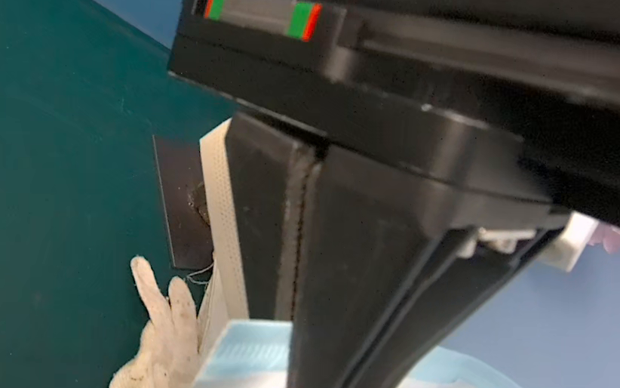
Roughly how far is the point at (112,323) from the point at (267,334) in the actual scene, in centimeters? ~35.3 cm
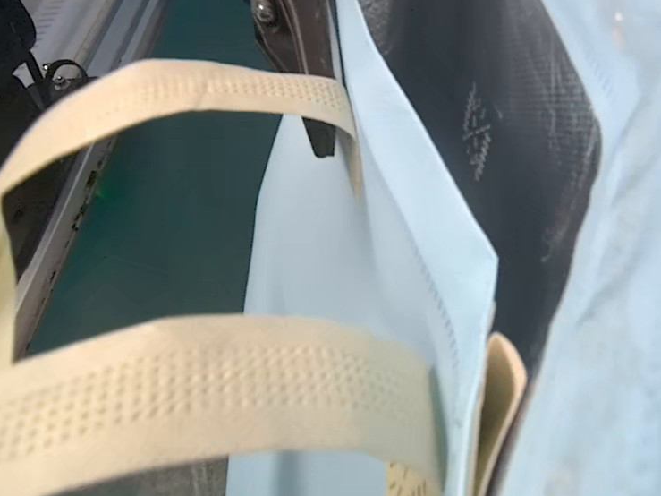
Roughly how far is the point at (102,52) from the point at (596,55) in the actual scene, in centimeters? ~63.1 cm
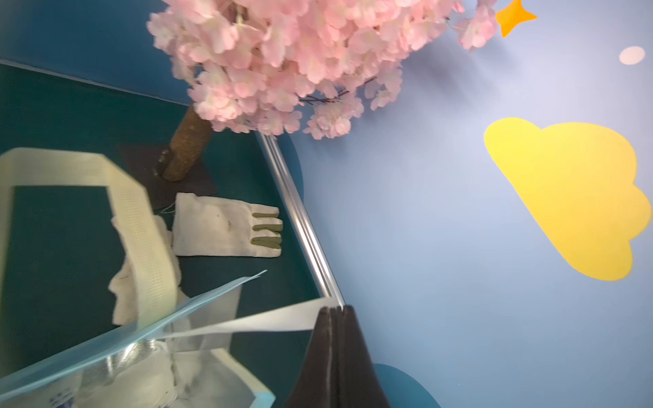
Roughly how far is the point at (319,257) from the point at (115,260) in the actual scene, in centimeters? ~40.0 cm
